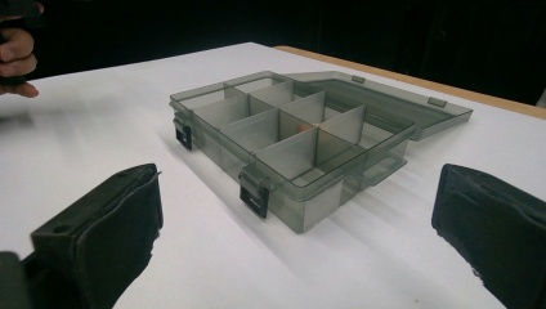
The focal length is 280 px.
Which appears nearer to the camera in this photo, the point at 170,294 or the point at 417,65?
the point at 170,294

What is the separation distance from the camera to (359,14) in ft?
4.54

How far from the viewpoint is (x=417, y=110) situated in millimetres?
333

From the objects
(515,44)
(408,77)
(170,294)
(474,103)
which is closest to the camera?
(170,294)

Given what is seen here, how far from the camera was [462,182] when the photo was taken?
7.4 cm

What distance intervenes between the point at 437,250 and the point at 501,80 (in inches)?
67.05

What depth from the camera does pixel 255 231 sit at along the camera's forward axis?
0.19m

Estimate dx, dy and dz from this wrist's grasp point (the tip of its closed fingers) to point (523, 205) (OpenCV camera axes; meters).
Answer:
(0.047, 0.005, -0.050)

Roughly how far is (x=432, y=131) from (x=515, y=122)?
0.13m

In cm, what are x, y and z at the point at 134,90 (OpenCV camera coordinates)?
(-21.0, -9.7, 42.3)

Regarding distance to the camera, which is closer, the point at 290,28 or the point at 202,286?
the point at 202,286

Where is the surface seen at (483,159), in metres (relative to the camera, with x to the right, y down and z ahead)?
(0.198, 0.004, 0.261)

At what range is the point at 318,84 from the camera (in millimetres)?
400

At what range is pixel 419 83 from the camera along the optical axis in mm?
476

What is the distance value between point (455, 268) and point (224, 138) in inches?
6.74

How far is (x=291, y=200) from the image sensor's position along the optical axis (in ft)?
0.55

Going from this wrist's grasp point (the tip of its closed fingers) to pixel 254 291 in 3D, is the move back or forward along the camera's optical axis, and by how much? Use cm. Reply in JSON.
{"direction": "forward", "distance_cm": 4.1}

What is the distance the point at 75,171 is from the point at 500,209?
29.4cm

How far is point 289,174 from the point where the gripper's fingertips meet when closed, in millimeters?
112

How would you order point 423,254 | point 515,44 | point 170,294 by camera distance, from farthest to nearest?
point 515,44
point 423,254
point 170,294

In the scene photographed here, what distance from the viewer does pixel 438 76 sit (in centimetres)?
146.5

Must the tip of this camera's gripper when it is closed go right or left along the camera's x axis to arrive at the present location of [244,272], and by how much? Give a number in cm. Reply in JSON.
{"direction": "left", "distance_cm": 2.6}

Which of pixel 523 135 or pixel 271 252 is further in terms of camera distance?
pixel 523 135

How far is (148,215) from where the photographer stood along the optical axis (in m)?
0.08

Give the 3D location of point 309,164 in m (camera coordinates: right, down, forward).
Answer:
(0.031, 0.008, 0.235)

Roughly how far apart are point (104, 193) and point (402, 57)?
5.311 ft

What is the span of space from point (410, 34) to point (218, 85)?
139.8 cm
